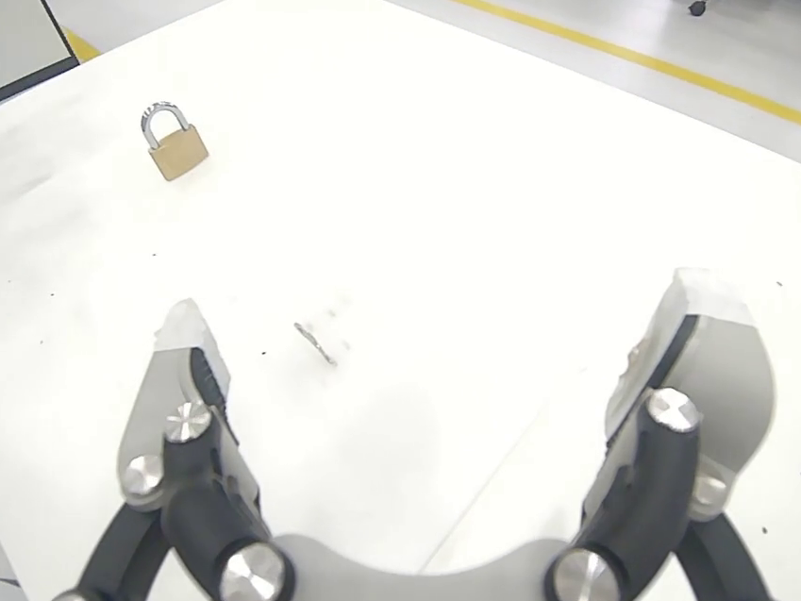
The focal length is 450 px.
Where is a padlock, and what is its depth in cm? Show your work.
Location: (183, 147)
Endpoints: (150, 149), (191, 125)
Size in pixels = √((191 − 150)² + (149 − 125)²) = 48 px
Actual size ≈ 4.1 cm
Depth = focal length × actual size / size in pixels = 450 × 4.1 / 48 = 38.4 cm
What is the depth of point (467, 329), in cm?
29.3
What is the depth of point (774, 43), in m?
1.822
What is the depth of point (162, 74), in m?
0.513
